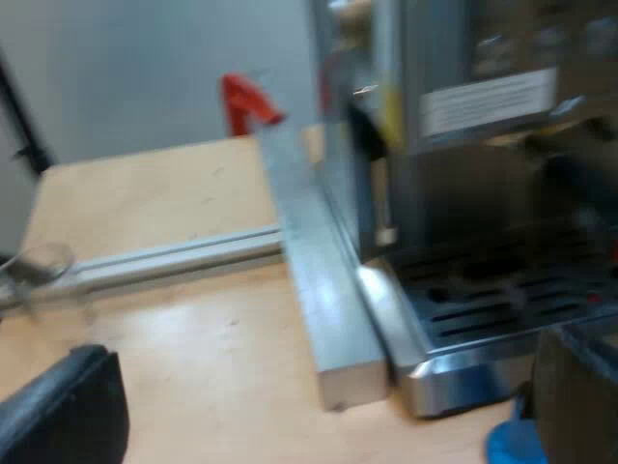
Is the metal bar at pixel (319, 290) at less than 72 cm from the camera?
yep
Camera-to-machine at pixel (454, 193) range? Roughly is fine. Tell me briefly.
The machine at pixel (454, 193) sits 49 cm from the camera.
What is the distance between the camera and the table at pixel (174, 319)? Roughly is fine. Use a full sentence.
From the lens, the table at pixel (174, 319) is about 55 cm away.
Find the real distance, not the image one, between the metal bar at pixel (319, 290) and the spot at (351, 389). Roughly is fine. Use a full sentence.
In the real scene, the metal bar at pixel (319, 290) and the spot at (351, 389) are separated by 9 cm, point to point.
